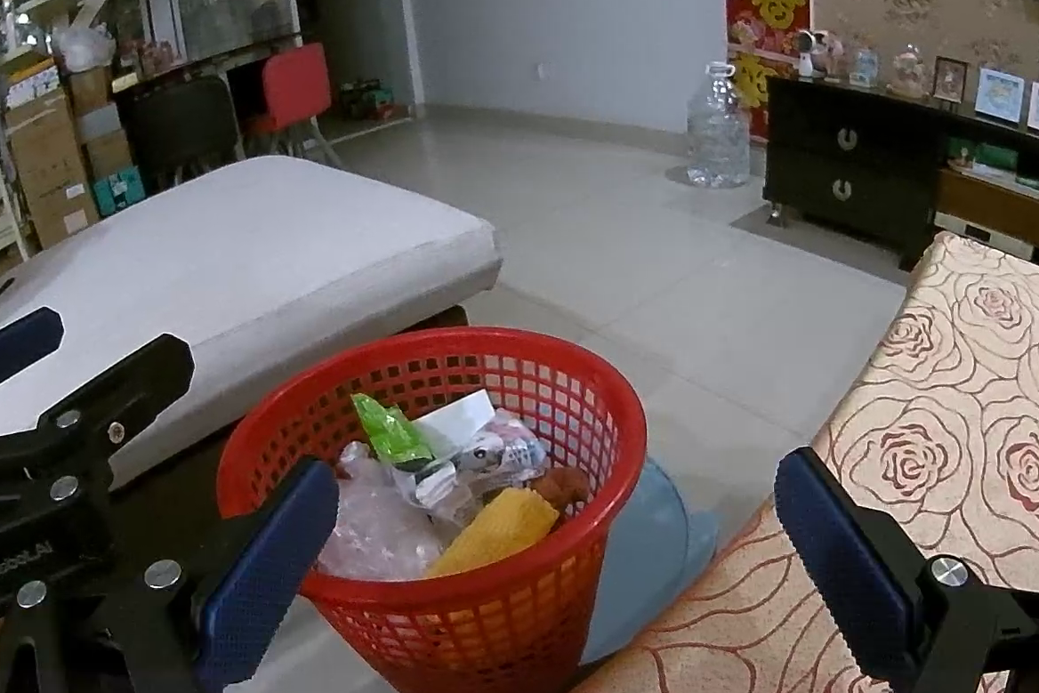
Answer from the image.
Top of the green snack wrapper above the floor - 47 cm
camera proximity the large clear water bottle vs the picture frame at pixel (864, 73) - the picture frame
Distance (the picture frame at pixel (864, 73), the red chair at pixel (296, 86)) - 215 cm
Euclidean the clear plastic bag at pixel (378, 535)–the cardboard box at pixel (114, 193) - 238 cm
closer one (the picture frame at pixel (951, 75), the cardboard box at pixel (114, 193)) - the picture frame
